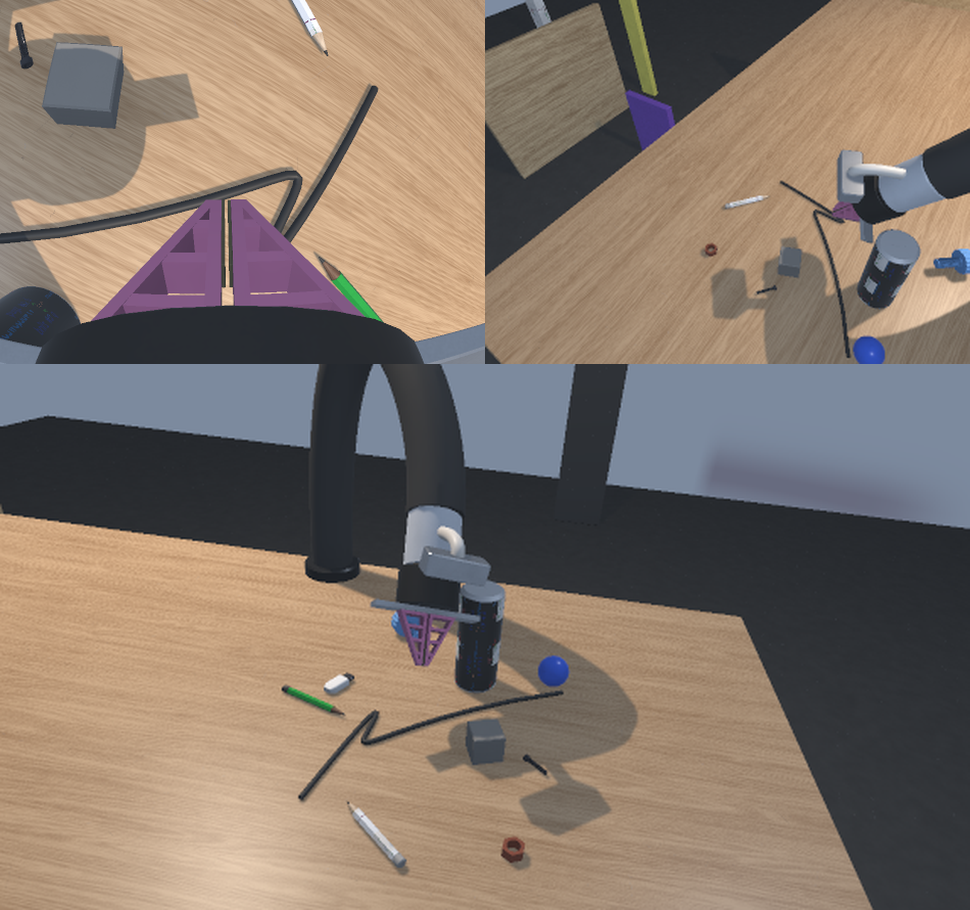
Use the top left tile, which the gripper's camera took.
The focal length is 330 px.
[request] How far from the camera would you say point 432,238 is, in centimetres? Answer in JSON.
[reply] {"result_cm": 23.7}
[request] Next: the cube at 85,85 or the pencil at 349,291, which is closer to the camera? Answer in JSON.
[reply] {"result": "cube"}
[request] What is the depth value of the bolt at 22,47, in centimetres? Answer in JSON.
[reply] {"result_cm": 15.1}
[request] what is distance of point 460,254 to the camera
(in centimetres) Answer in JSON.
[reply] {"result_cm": 24.8}
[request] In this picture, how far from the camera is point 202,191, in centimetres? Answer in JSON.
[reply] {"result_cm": 18.3}
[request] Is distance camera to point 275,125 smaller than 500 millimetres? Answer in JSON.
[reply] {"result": true}
